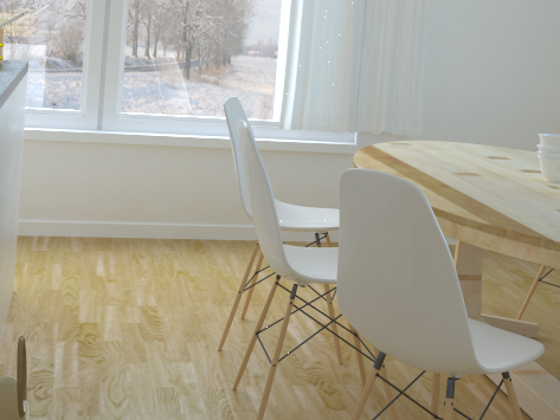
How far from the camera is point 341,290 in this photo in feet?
8.47

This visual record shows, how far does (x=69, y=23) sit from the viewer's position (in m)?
5.41

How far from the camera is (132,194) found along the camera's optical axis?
555 cm

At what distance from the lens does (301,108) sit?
5539 millimetres

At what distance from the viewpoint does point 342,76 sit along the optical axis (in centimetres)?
550

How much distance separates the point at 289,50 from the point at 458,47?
0.97 meters

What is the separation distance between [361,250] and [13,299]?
2321 mm

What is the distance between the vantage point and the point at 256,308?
4.47 meters

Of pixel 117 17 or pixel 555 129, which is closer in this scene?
pixel 117 17

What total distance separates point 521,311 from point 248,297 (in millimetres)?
1153

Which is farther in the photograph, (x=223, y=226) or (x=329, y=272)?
(x=223, y=226)

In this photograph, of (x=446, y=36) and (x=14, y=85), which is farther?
(x=446, y=36)

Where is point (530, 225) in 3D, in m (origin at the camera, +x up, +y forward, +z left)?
(-0.04, 2.75, -0.66)

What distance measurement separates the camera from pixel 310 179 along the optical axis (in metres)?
5.71

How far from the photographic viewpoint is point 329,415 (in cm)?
336

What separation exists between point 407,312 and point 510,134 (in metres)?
3.69

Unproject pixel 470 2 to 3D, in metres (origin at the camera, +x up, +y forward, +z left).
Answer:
(1.14, 5.67, -1.06)

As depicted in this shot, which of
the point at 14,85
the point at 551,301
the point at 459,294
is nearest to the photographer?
the point at 459,294

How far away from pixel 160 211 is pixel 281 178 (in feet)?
2.16

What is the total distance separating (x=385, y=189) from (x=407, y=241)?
0.12 meters

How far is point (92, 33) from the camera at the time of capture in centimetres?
541

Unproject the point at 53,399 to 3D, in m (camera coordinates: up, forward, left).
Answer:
(-0.57, 3.38, 0.68)

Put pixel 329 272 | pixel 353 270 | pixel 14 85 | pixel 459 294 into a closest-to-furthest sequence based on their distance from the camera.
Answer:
pixel 459 294 → pixel 353 270 → pixel 329 272 → pixel 14 85
